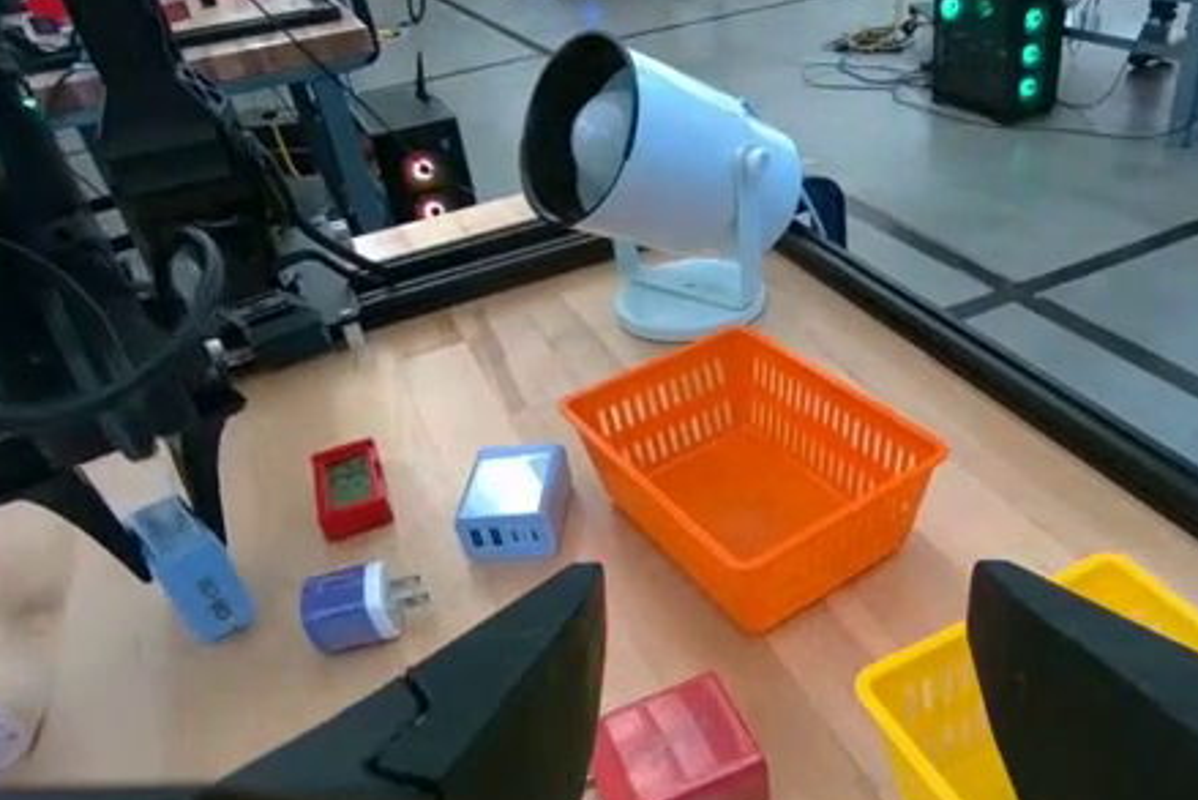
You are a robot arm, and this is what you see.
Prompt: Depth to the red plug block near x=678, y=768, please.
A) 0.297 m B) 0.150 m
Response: A) 0.297 m

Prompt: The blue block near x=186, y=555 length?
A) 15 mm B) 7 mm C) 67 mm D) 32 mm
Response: C) 67 mm

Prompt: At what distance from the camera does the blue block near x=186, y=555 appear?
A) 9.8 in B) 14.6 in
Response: B) 14.6 in

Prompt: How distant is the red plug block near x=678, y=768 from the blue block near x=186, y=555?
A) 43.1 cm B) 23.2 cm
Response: B) 23.2 cm

